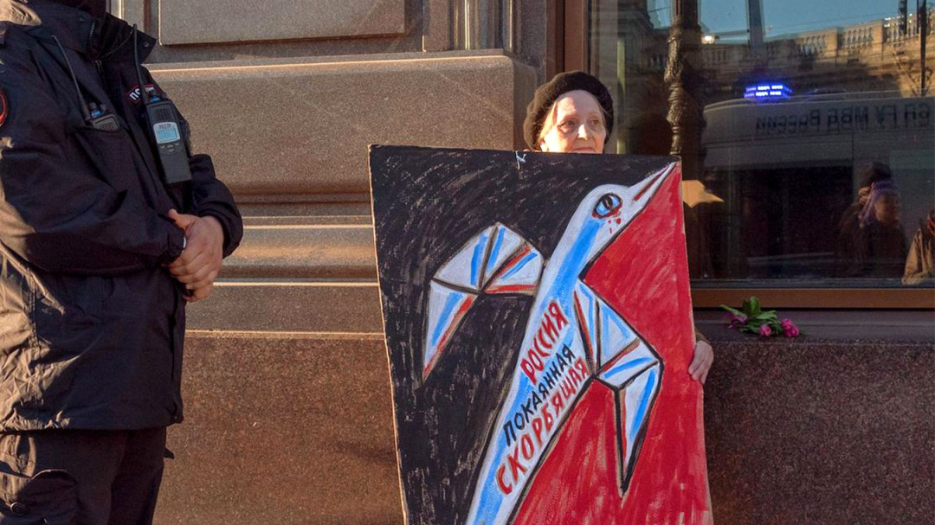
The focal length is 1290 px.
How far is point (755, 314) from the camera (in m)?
4.031
